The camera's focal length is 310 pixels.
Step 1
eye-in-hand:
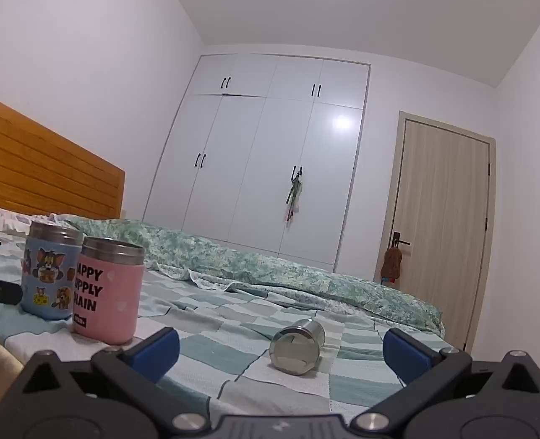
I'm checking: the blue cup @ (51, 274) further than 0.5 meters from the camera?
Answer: no
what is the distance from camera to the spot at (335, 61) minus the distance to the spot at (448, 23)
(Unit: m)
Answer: The spot at (335, 61) is farther by 0.8 meters.
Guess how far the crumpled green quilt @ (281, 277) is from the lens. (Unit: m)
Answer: Around 1.2 meters.
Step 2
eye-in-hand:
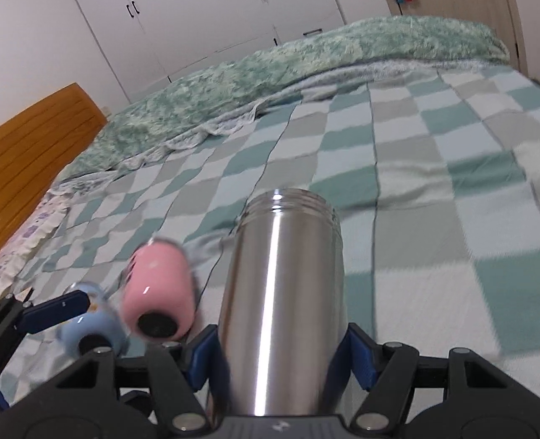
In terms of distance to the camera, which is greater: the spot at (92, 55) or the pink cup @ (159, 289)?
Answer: The spot at (92, 55) is further.
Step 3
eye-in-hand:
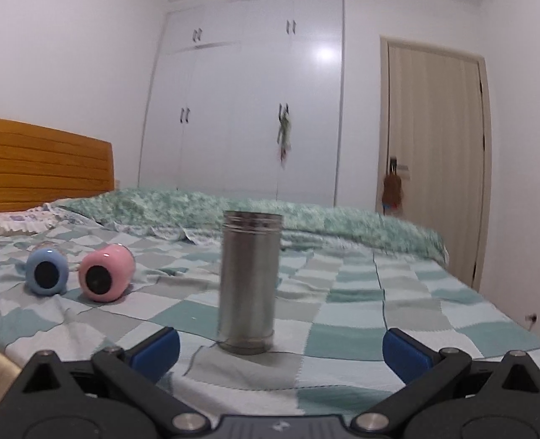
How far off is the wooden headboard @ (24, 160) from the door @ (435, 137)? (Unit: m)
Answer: It's about 2.8 meters.
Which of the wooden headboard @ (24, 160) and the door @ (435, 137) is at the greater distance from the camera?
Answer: The door is the more distant one.
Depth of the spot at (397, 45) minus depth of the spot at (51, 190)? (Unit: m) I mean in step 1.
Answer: Around 0.9 meters deeper.
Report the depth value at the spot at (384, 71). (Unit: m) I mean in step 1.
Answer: Roughly 2.6 meters from the viewpoint.
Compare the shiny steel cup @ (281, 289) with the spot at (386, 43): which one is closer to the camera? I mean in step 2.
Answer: The shiny steel cup @ (281, 289) is closer to the camera.
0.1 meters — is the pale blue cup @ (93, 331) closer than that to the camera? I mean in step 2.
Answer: no
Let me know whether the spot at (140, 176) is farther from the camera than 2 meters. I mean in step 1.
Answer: yes
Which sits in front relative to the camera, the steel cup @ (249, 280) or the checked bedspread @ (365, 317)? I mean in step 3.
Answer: The steel cup is nearer.
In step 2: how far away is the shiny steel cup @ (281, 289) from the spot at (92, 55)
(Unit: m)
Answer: Estimated: 2.7 meters.
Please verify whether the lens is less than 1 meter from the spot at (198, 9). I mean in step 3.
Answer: no
